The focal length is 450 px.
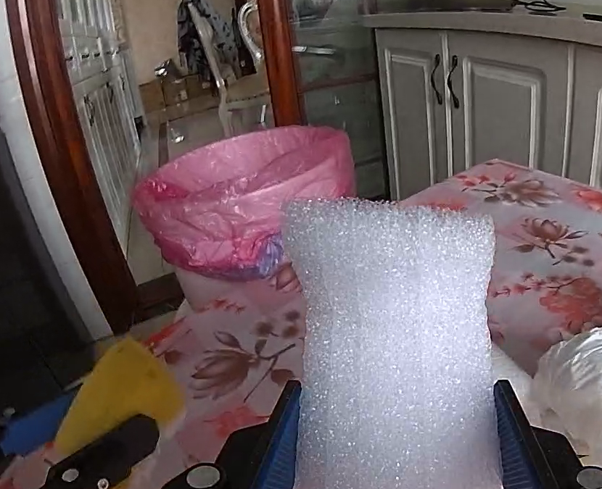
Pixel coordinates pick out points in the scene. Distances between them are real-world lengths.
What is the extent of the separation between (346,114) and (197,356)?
133.7 centimetres

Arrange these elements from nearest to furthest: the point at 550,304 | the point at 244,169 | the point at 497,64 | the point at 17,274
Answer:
1. the point at 550,304
2. the point at 244,169
3. the point at 497,64
4. the point at 17,274

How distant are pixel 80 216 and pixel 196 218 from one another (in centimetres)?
106.9

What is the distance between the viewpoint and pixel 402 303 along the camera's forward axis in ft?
0.390

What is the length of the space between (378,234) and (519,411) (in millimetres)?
62

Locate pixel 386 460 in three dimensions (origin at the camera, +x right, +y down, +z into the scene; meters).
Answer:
(0.020, 0.055, 0.104)

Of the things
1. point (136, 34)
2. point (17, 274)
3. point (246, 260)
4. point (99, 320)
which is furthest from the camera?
point (136, 34)

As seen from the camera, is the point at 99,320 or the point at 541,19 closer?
the point at 541,19

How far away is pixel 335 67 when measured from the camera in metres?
1.452

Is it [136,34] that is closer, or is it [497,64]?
[497,64]

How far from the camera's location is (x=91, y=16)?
83.54 inches

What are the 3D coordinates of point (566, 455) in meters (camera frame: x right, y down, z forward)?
(0.052, 0.043, 0.071)

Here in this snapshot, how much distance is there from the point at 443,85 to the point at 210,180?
676mm

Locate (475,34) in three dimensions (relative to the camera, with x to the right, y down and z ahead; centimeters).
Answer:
(34.2, -45.4, 82.1)

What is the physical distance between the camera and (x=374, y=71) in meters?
1.487

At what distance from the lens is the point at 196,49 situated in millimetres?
2481

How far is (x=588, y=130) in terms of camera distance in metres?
0.618

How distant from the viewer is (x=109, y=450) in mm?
152

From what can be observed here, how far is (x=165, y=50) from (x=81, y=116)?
408.5 cm

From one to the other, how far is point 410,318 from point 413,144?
3.943 ft

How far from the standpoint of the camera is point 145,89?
5.070 m

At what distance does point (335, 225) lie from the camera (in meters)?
0.129
